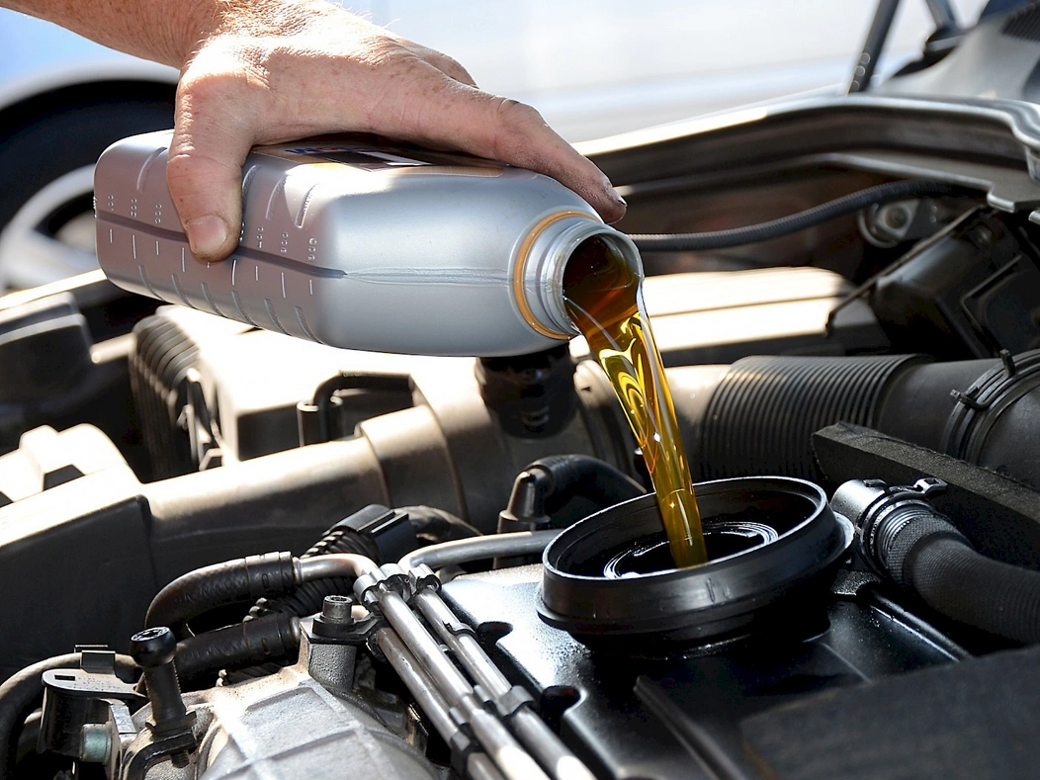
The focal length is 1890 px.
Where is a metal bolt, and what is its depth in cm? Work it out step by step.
Location: (160, 676)
Edge pixels: (149, 629), (173, 730)
Span in pixels = √((173 − 149)² + (730 − 629)²) = 104 px
True span ≈ 3.8 cm
Depth = focal length × true span ÷ span in pixels = 1890 × 3.8 ÷ 104 = 69.1 cm
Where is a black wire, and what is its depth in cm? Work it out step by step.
Location: (796, 218)
Edge pixels: (640, 249), (965, 190)
Span in pixels = √((965 − 640)² + (249 − 190)²) = 330 px
True span ≈ 18.3 cm
Depth = focal length × true span ÷ span in pixels = 1890 × 18.3 ÷ 330 = 104.8 cm
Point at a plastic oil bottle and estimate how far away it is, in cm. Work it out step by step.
Location: (408, 269)
Edge pixels: (95, 170), (654, 350)
Span in pixels = √((654 − 95)² + (350 − 170)²) = 587 px
True span ≈ 22.6 cm
Depth = focal length × true span ÷ span in pixels = 1890 × 22.6 ÷ 587 = 72.8 cm
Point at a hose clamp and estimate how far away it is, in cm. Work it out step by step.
Location: (879, 505)
Edge pixels: (838, 516), (945, 482)
Span in pixels = √((945 − 838)² + (516 − 482)²) = 112 px
True span ≈ 4.2 cm
Depth = focal length × true span ÷ span in pixels = 1890 × 4.2 ÷ 112 = 70.9 cm
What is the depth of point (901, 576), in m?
0.680
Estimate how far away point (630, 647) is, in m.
0.660
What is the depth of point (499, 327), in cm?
72.1
